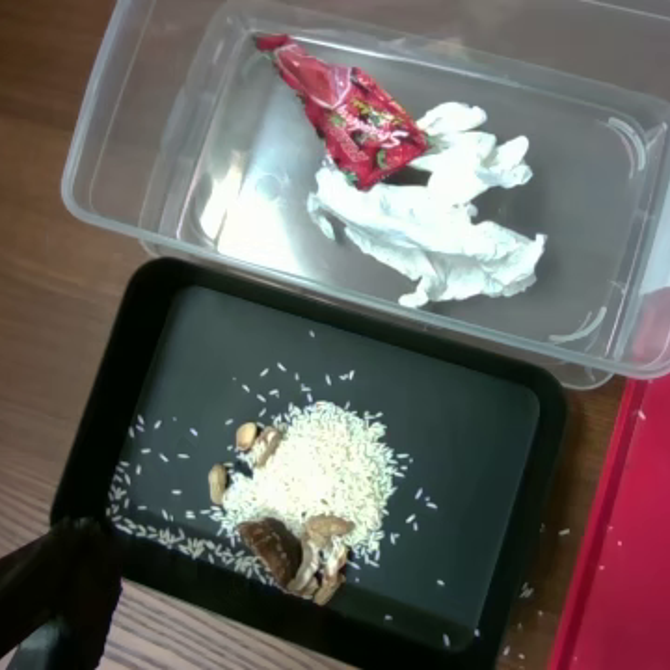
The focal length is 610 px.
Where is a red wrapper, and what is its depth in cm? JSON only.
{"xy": [371, 133], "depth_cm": 36.5}
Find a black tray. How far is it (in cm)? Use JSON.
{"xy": [209, 328], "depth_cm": 39.3}
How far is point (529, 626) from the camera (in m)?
0.356
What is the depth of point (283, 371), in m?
0.385
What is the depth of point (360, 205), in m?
0.349
